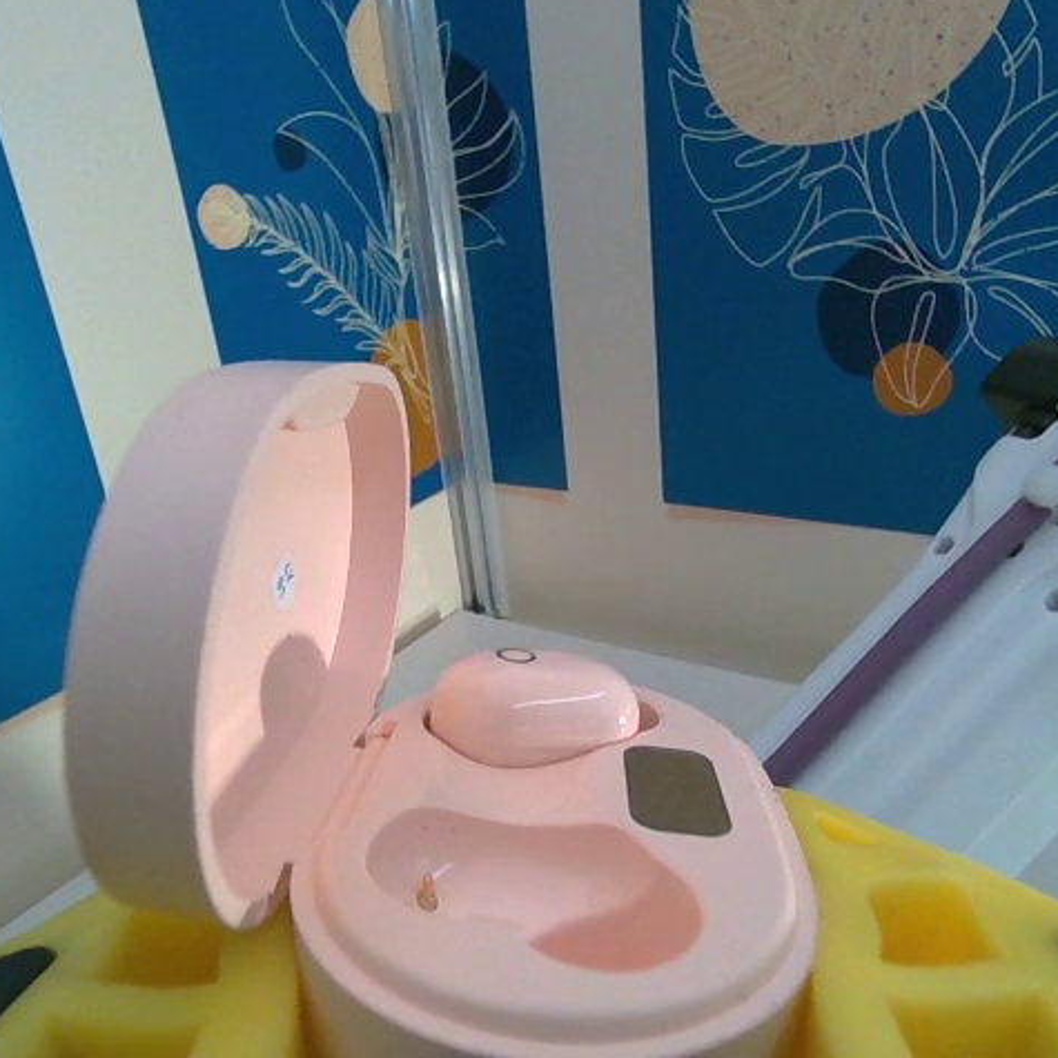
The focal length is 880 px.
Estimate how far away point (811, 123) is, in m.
0.68
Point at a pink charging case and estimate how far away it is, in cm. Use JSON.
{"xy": [611, 900], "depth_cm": 6.9}
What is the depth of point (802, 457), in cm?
78.1
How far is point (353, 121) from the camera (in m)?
0.80
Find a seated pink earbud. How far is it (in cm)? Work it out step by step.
Pixel: (511, 707)
Edges: (430, 708), (638, 708)
Span in pixels = 638 - 430 = 208 px
Physical span ≈ 2.1 cm
Depth = focal length * physical span / span in pixels = 880 * 2.1 / 208 = 8.9 cm
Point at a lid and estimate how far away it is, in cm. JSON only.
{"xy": [234, 700], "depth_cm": 7.7}
